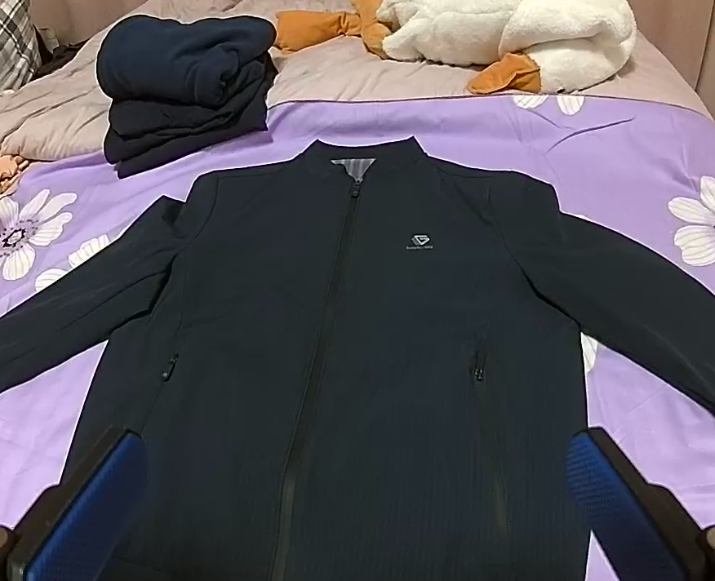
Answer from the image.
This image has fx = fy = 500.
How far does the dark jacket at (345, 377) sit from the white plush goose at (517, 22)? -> 63.4 centimeters.
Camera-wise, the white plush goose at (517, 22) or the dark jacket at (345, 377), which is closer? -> The dark jacket.
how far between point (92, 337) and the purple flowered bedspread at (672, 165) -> 85.5 centimeters.
